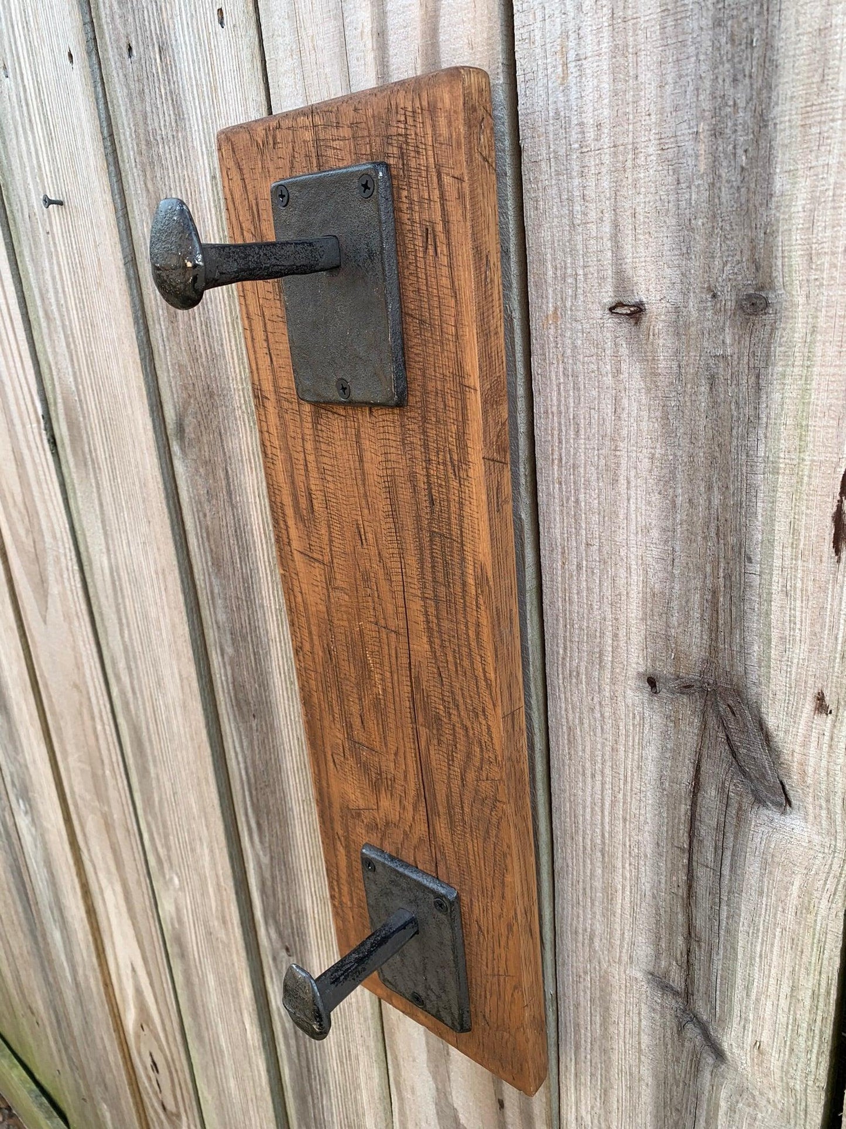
point (796, 194) or the square mounting plate seen at (348, 293) in front: Point (796, 194)
point (541, 819) or point (650, 310) in front: Point (650, 310)
camera range to point (463, 565): 21.2 inches
range the square mounting plate seen at (348, 293) to point (650, 310): 4.9 inches
